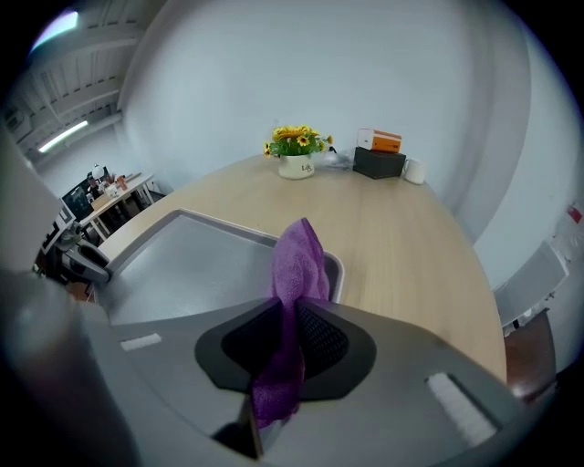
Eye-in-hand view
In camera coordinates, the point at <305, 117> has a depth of 24.0 inches.
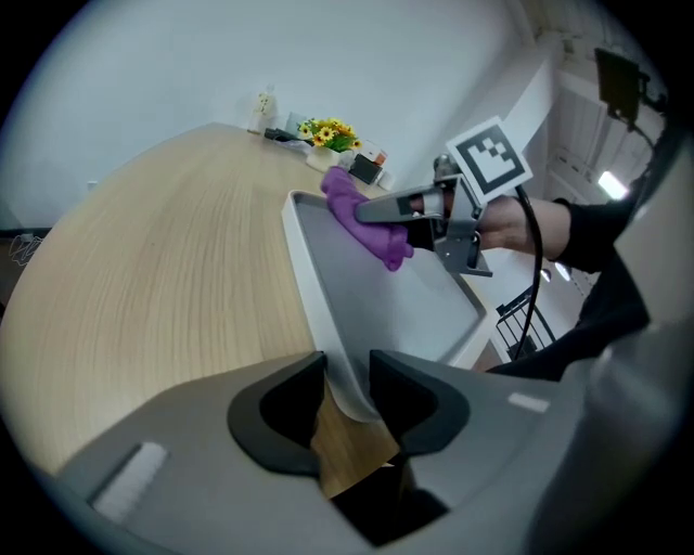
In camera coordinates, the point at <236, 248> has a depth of 5.4 inches.
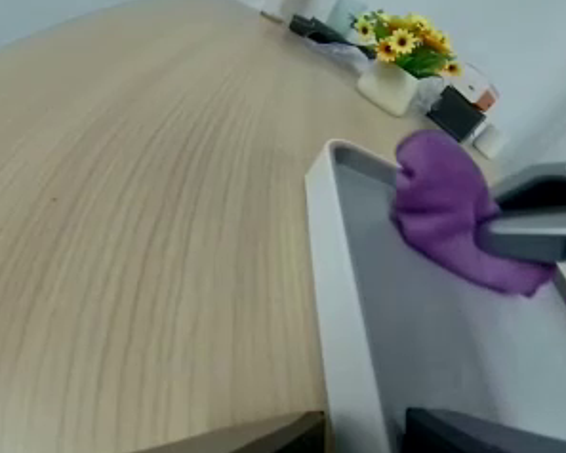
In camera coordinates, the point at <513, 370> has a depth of 4.7 inches.
